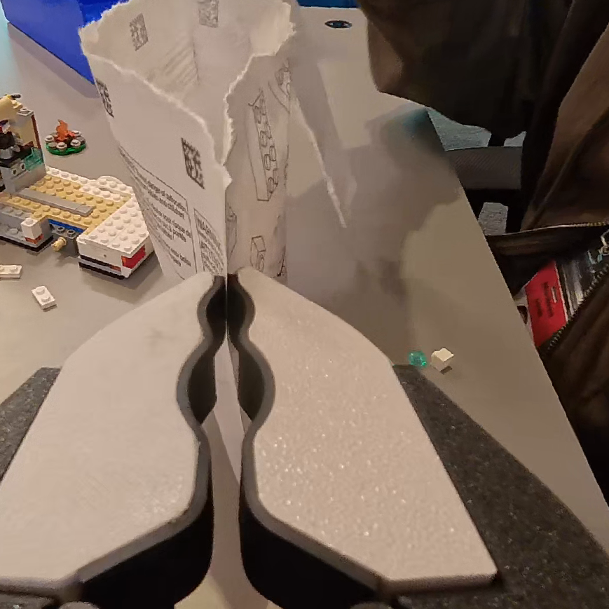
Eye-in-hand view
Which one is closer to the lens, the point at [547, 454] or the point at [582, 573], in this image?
point at [582, 573]
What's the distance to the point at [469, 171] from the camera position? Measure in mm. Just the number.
633
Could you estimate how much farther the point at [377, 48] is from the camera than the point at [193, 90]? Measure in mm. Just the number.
279
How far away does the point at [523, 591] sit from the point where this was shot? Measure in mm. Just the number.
65
